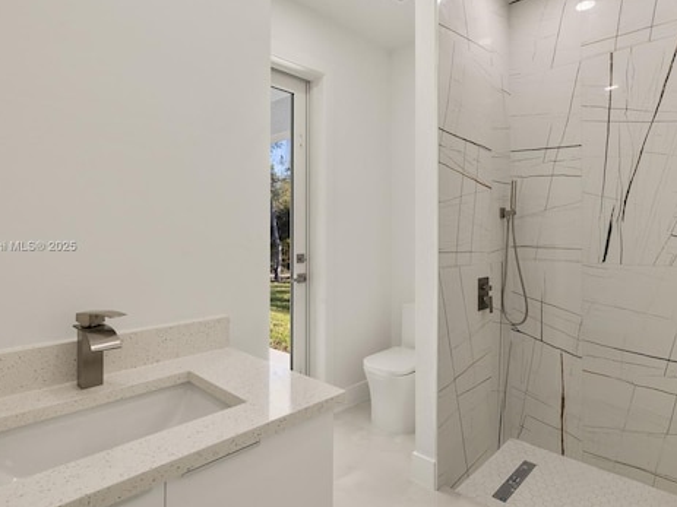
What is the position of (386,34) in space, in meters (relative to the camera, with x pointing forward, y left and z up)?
(3.03, -0.35, 1.59)

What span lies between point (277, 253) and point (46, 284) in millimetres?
1755

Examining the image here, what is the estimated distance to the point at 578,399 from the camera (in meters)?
2.31

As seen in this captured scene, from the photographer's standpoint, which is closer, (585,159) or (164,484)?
(164,484)

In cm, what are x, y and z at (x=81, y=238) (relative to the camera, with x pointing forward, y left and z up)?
(122, 72, 4)

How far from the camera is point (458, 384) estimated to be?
2.15 m

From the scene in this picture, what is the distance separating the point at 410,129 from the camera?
126 inches

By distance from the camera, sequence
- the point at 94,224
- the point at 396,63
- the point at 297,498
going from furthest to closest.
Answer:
the point at 396,63, the point at 94,224, the point at 297,498

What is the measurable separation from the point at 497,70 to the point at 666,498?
7.75ft

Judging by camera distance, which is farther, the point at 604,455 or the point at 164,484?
the point at 604,455

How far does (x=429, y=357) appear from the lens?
205 cm

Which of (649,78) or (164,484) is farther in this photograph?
(649,78)

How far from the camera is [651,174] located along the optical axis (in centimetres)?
204

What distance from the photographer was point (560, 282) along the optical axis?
2.36 m

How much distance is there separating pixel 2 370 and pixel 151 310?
380mm

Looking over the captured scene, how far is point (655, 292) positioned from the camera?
2.05 m

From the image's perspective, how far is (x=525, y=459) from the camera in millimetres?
2378

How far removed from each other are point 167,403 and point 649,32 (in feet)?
8.72

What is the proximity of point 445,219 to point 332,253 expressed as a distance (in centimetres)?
107

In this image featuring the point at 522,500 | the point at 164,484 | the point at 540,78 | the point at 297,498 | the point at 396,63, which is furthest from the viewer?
the point at 396,63

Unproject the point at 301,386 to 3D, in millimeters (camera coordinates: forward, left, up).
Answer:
(1138, 95, -353)

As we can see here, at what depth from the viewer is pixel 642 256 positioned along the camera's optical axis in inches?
81.8

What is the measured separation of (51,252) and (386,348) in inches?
103
